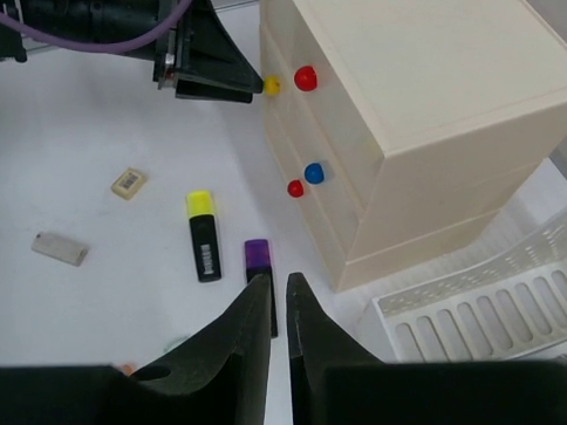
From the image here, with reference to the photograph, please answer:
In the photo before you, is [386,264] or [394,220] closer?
[394,220]

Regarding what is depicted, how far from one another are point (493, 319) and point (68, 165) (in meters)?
0.506

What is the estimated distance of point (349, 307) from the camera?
47.4 cm

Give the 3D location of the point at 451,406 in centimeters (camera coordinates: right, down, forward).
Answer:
(1.2, 1.4, 3.1)

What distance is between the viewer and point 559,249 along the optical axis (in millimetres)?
445

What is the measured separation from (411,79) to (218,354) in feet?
0.871

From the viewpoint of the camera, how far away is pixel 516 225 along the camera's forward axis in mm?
529

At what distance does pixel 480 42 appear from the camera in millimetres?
322

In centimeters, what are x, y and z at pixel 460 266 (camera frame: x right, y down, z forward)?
(19.4, 5.9, 50.0)

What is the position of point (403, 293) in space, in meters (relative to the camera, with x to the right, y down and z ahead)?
(0.106, 0.071, 0.403)

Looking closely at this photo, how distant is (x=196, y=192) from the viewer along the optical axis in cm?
52.0

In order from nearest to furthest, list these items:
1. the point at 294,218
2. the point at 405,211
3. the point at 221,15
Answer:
the point at 405,211
the point at 294,218
the point at 221,15

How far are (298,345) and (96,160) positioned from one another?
1.724 feet

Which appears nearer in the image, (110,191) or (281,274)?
(281,274)

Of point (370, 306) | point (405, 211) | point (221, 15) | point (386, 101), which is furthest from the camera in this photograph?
point (221, 15)

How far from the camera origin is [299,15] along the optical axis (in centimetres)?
33.6

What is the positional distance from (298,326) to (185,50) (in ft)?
1.151

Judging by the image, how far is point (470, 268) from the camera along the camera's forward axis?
402 mm

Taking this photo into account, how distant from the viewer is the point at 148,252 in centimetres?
49.9

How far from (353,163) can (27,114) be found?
1.517 ft

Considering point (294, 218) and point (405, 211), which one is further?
point (294, 218)

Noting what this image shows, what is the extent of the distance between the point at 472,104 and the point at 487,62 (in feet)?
0.140

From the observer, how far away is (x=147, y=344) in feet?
1.478
